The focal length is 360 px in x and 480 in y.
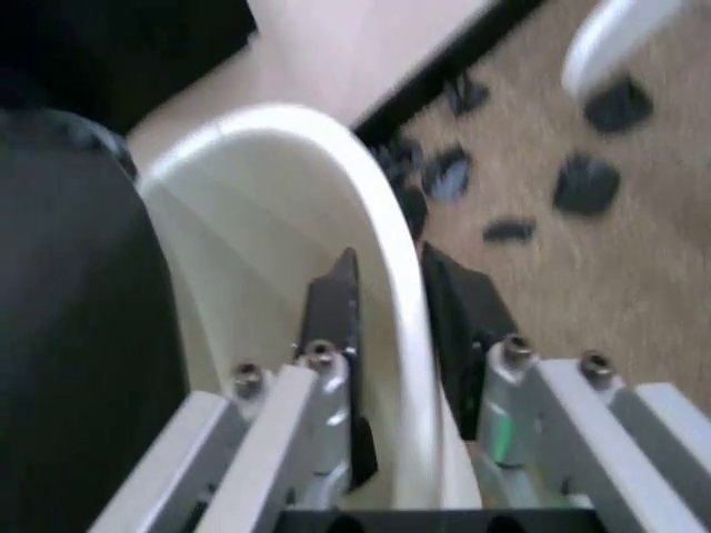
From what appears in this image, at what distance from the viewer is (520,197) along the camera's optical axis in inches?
15.89

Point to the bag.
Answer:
[79, 312]

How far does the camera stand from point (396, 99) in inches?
19.71

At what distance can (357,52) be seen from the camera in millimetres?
453

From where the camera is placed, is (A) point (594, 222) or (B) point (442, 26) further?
(B) point (442, 26)

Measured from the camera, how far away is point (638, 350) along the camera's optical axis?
30.0 cm

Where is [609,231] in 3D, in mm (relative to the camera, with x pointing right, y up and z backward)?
(252, 27, -348)

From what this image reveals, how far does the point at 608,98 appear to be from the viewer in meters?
0.403

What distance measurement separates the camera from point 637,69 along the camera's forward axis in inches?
15.80

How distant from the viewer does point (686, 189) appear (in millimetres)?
332

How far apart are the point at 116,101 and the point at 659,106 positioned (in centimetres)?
55.8

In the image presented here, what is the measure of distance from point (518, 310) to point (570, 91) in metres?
0.221

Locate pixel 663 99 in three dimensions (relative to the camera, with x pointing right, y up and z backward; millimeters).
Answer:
(329, 134, -374)

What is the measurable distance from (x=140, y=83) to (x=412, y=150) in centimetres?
32.5

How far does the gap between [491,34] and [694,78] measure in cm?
22.7

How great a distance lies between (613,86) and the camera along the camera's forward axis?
0.405 metres

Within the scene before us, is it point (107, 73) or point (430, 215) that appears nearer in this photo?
point (107, 73)
